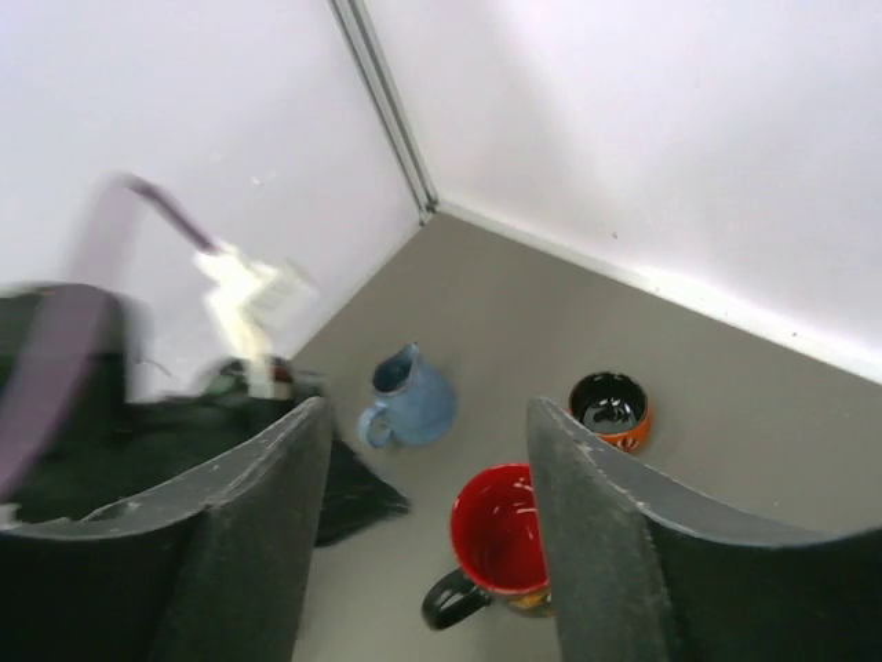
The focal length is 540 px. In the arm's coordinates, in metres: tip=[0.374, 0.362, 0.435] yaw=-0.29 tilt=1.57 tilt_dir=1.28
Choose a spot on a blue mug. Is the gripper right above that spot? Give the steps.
Blue mug: at (411, 413)
Where the gripper would land: (562, 660)
Error right in the image ≈ -0.122 m
Error up in the image ≈ 0.230 m
Image right, in the arm's axes = (cos(yaw), sin(yaw)) = (cos(-0.29), sin(-0.29)) = (0.958, -0.286)
Image up, in the arm's axes = (-sin(yaw), cos(yaw)) = (0.286, 0.958)
Move = error right · image right + error up · image up = -0.122 · (0.958, -0.286) + 0.230 · (0.286, 0.958) = (-0.051, 0.255) m
Target = tip + move = (0.374, 0.362) + (-0.051, 0.255) = (0.323, 0.617) m
Distance to move = √((-0.051)² + 0.255²) = 0.260 m
Lined up (within 0.02 m)? 0.260 ≥ 0.02, so no
